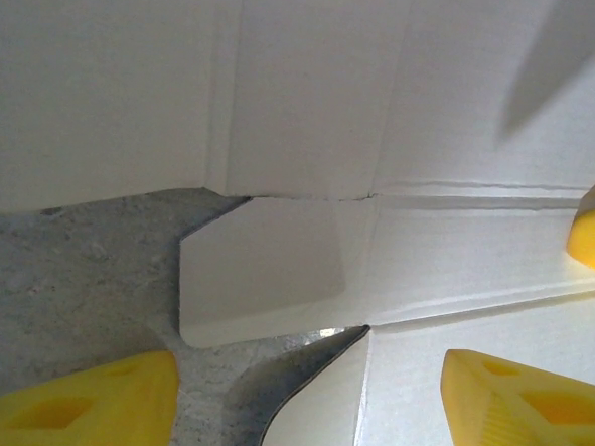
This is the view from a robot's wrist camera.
Checking: how far is point (391, 47) from my camera right now?
A) 5.1 cm B) 9.9 cm
B
Checking: how far is point (376, 314) from my camera right now?
A) 11.9 cm B) 6.1 cm
A
Checking: how far is point (294, 42) from my camera right now?
A) 2.2 cm B) 4.5 cm C) 8.9 cm
C
Checking: how far is point (162, 57) from my camera right now?
A) 3.7 cm B) 1.7 cm C) 7.9 cm
C
